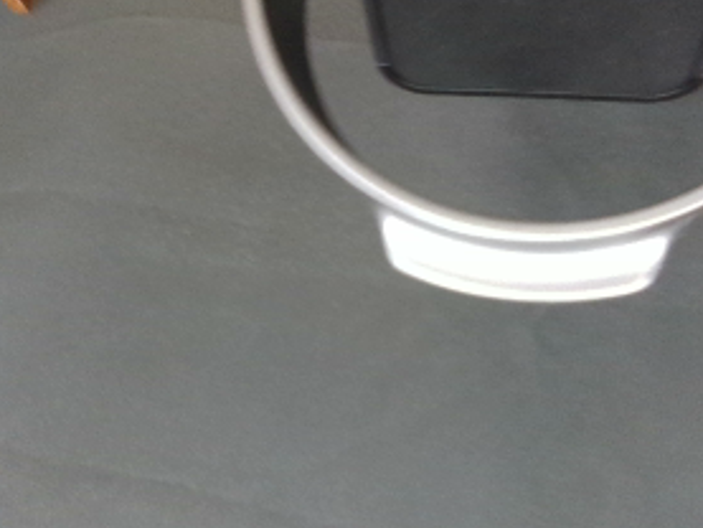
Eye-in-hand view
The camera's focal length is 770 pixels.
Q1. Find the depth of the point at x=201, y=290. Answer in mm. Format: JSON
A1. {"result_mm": 402}

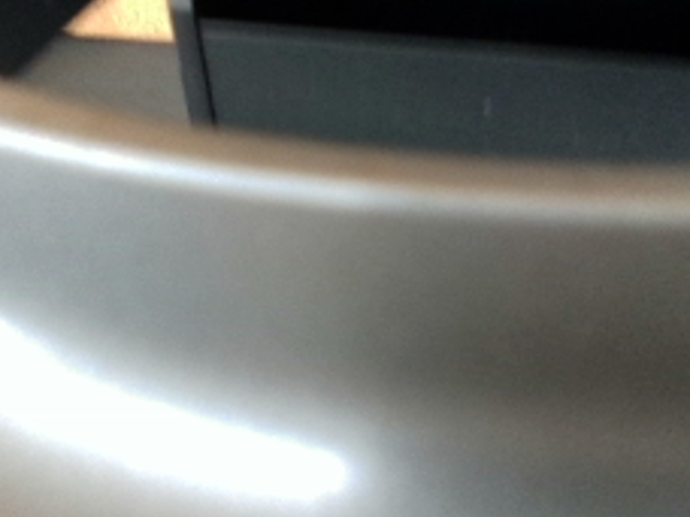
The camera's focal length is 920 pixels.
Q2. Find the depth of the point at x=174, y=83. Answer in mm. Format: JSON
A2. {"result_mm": 537}

